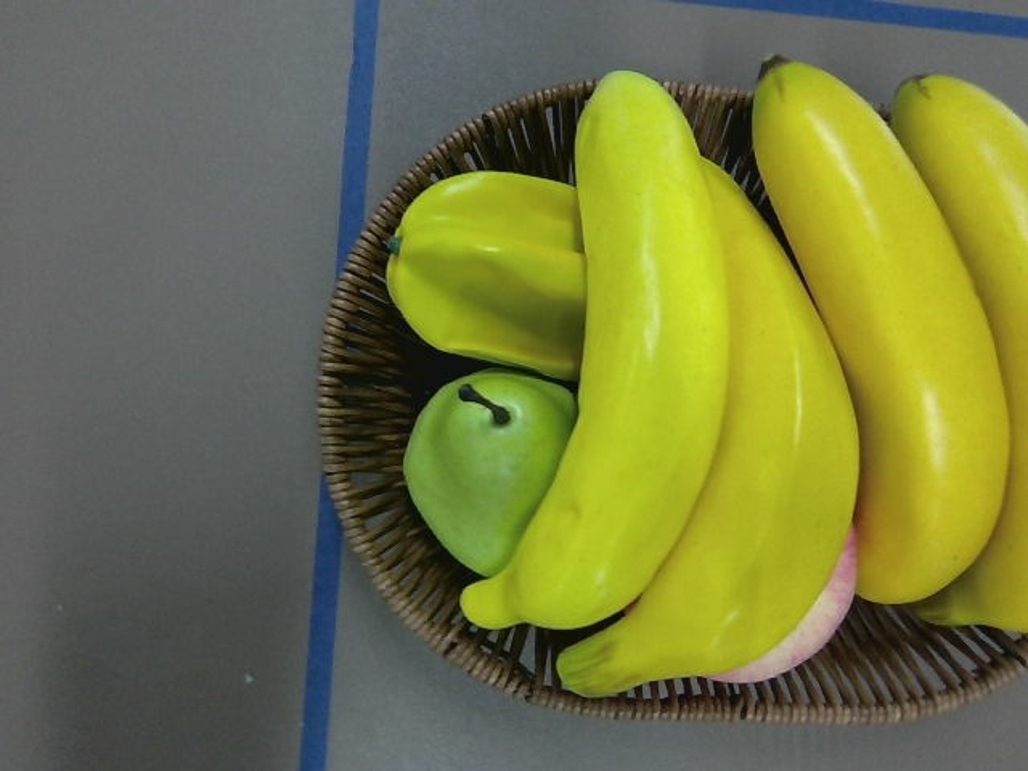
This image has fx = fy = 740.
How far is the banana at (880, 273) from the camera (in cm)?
22.7
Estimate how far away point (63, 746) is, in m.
0.284
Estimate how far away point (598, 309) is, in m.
0.214
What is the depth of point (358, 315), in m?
0.267
